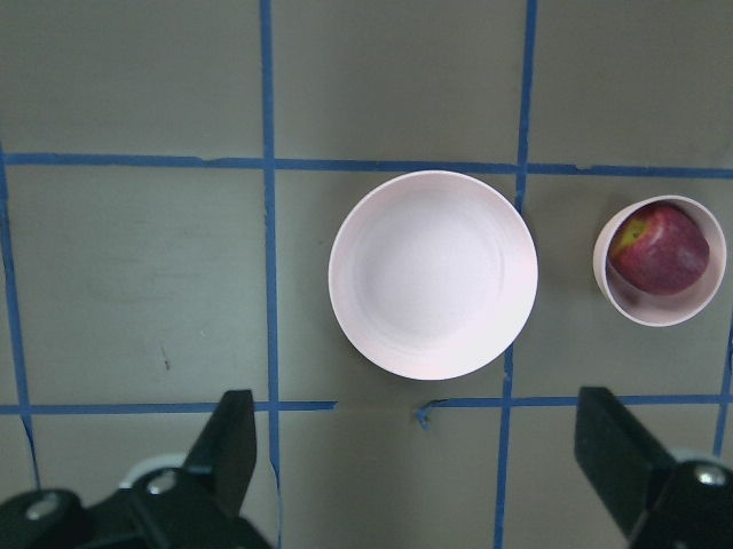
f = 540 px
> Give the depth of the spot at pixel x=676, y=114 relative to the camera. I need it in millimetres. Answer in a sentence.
In this image, the depth of the spot at pixel x=676, y=114 is roughly 519 mm.
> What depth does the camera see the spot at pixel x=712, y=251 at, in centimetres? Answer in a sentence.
Seen from the camera, the spot at pixel x=712, y=251 lies at a depth of 50.0 cm.
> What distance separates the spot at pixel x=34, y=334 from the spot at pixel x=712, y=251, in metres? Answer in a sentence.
Measured in 3D, the distance from the spot at pixel x=34, y=334 to the spot at pixel x=712, y=251 is 0.642 m.
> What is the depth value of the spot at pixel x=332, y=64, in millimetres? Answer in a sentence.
The estimated depth of the spot at pixel x=332, y=64 from the camera is 484 mm.
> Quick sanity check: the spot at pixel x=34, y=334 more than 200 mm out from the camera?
yes
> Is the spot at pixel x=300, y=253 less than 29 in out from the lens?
yes
